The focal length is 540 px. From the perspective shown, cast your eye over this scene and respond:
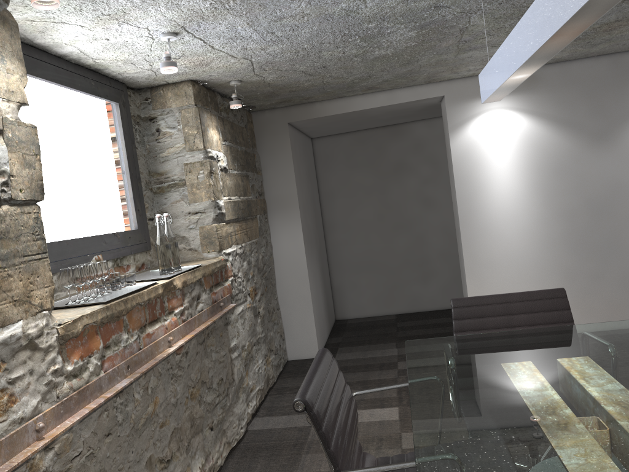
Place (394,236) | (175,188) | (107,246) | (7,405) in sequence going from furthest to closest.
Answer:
(394,236), (175,188), (107,246), (7,405)

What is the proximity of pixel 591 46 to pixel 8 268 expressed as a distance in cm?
388

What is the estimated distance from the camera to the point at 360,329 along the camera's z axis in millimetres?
5487

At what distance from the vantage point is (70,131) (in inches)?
102

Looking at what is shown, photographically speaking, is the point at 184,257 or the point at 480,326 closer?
the point at 480,326

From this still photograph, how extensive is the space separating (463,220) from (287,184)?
58.2 inches

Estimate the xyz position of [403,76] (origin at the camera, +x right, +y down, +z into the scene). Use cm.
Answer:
(65, -116, 398)

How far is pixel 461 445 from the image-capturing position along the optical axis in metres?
1.30

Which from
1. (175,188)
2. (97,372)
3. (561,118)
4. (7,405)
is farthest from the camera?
(561,118)

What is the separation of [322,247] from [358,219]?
519 mm

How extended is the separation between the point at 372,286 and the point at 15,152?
15.4ft

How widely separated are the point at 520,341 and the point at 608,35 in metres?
2.56

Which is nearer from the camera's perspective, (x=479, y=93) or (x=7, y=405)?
(x=7, y=405)

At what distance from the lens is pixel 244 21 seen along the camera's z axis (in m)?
2.37

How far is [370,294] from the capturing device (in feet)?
19.5

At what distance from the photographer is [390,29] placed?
9.09ft

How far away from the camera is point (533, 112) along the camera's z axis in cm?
428

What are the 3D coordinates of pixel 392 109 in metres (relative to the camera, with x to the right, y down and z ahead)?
(0.67, -1.09, 4.70)

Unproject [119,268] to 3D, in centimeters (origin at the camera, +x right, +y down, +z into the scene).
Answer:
(-102, 17, 286)

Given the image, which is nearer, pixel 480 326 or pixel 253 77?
pixel 480 326

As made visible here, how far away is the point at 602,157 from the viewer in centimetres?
423

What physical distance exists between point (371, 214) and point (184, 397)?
145 inches

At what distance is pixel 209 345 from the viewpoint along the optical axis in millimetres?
2954
